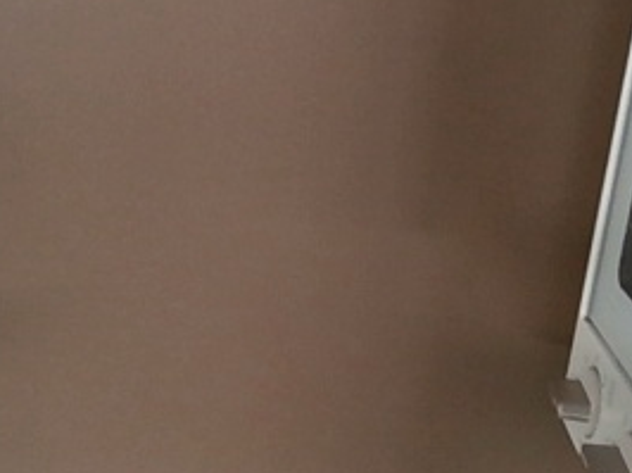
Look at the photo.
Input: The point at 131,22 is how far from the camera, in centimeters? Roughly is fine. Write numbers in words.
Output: fifty-two centimetres
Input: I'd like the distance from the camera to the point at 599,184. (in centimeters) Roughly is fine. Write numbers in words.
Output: fifty-four centimetres
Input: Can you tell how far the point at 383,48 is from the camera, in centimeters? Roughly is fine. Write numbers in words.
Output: fifty-two centimetres
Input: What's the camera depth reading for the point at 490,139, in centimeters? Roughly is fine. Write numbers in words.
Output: fifty-three centimetres
